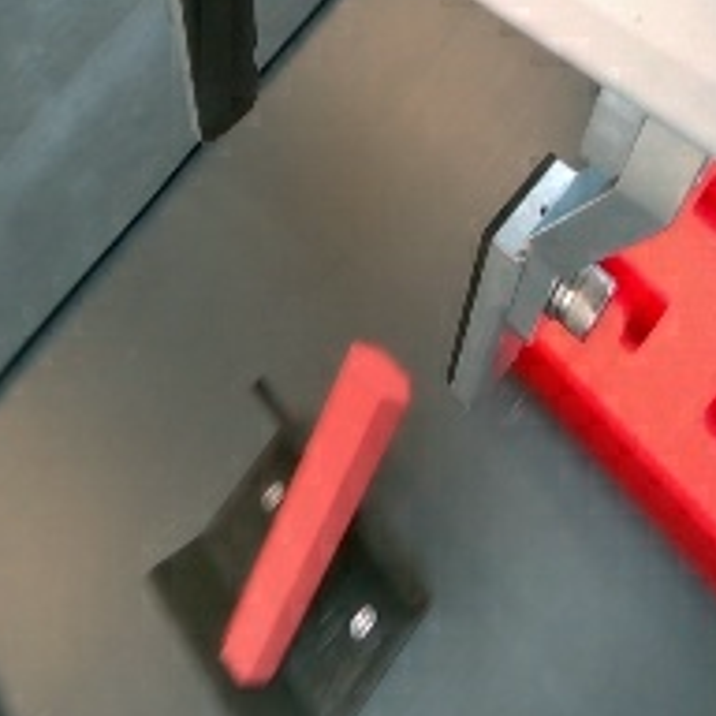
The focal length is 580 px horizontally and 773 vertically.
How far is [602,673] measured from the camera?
324 millimetres

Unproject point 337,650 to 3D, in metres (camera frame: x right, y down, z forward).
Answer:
(-0.012, 0.124, 0.332)

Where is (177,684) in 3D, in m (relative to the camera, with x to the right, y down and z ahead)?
(-0.108, 0.146, 0.342)

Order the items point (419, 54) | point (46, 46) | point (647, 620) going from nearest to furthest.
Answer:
point (647, 620) < point (46, 46) < point (419, 54)

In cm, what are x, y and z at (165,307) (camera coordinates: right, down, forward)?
(-13.6, -2.7, 40.0)

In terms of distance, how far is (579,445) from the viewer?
35.3cm

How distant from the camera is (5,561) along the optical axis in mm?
369

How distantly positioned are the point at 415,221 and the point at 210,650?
0.238 meters

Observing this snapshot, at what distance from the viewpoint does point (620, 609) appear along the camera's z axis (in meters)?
0.330

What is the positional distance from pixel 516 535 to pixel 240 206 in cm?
24.6

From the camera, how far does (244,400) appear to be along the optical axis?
0.379m

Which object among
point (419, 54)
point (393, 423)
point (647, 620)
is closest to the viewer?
point (393, 423)

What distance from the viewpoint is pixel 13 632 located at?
0.357m

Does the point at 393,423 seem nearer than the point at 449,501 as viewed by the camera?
Yes

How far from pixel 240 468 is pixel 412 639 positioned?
0.423ft

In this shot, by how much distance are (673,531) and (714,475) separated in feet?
0.135

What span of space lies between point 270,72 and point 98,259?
167mm

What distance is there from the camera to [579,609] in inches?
13.07

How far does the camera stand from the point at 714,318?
0.312 m

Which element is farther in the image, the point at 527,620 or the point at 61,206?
the point at 61,206

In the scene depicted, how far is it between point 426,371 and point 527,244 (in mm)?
259

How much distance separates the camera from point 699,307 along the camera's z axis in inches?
12.36
